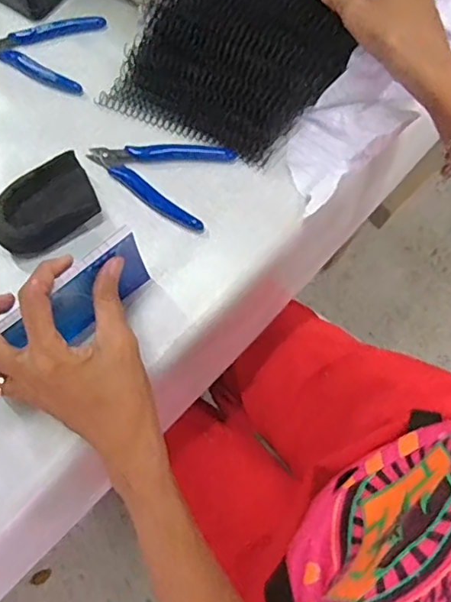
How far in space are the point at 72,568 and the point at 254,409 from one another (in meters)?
0.660

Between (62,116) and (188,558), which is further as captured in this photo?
(62,116)

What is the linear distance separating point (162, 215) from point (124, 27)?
0.655ft

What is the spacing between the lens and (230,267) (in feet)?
1.471

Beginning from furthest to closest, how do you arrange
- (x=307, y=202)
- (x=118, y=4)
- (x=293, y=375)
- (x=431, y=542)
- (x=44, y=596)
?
1. (x=44, y=596)
2. (x=293, y=375)
3. (x=118, y=4)
4. (x=307, y=202)
5. (x=431, y=542)

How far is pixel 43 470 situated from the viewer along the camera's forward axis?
398 mm

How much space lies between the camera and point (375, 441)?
0.526 meters

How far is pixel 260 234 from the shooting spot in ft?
1.500

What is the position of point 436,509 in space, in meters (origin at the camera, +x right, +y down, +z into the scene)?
(0.107, 0.106, 0.304)

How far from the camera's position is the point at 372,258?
4.129 feet

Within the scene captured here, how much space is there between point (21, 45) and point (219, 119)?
8.31 inches

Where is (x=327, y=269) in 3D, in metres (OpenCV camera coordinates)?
(0.218, -0.071, 1.234)

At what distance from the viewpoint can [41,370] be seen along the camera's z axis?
348 millimetres

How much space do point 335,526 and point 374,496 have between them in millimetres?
36

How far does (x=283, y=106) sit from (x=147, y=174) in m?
0.128

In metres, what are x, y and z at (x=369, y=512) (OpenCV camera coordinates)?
(0.097, 0.142, 0.400)

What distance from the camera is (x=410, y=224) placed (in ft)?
4.175

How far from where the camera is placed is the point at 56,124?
489mm

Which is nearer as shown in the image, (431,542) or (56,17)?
(431,542)

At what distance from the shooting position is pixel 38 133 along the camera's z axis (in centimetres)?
48.7

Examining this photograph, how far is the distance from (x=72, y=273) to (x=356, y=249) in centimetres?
97.2

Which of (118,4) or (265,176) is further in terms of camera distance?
(118,4)

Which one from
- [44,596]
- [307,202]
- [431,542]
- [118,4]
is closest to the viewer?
[431,542]
